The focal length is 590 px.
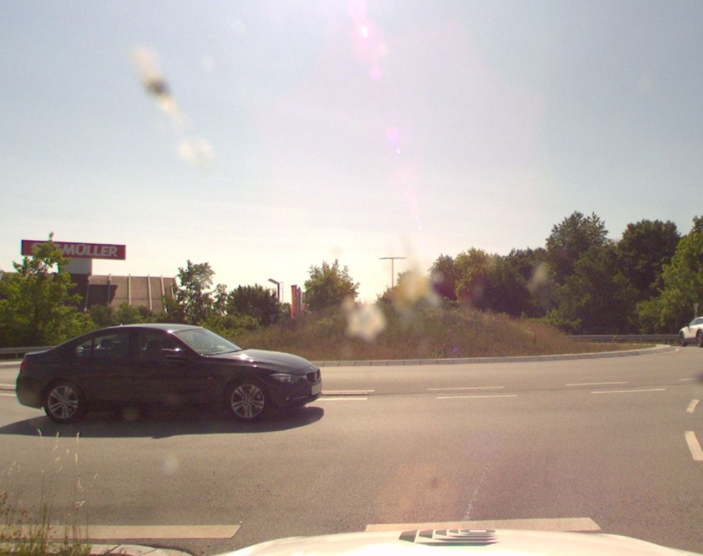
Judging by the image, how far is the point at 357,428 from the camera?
25.4ft

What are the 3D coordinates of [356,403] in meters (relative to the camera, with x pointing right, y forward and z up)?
(0.15, 10.08, -2.11)

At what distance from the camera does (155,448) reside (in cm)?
713

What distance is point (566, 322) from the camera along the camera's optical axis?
165 feet

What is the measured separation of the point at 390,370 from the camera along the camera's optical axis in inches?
643

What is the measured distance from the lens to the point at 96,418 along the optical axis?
974 cm

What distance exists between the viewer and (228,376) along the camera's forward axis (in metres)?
8.84

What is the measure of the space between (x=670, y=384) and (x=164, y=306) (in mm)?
58635

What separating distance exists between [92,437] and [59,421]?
1.97 meters

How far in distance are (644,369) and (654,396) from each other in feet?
17.8

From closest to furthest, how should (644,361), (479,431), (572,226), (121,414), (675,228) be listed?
(479,431) → (121,414) → (644,361) → (675,228) → (572,226)

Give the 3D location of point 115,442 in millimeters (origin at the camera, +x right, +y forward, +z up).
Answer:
(-2791, 7586, -1983)

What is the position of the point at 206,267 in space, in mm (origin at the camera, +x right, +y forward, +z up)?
(-14653, 64955, 922)

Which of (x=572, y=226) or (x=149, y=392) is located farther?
(x=572, y=226)

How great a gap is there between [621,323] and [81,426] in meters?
48.1

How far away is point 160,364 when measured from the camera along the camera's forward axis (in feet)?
29.6

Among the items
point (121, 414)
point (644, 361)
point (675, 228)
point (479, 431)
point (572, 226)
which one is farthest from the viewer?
point (572, 226)

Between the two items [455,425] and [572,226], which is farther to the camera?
[572,226]

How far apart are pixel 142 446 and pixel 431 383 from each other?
22.2 ft

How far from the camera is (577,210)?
236 ft

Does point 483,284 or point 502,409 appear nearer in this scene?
point 502,409

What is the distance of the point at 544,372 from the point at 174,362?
9.14m

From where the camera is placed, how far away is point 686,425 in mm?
6956
